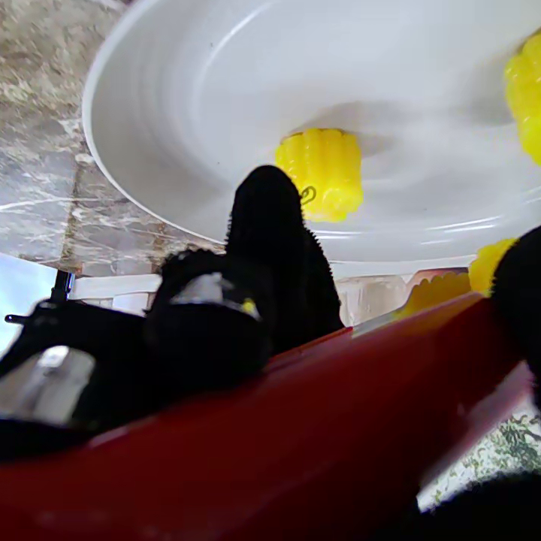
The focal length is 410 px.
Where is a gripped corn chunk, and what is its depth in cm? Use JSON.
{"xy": [318, 155], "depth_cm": 19.4}
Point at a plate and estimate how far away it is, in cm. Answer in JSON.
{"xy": [221, 74], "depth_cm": 16.7}
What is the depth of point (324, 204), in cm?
19.8
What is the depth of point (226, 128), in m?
0.201
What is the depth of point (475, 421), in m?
0.071
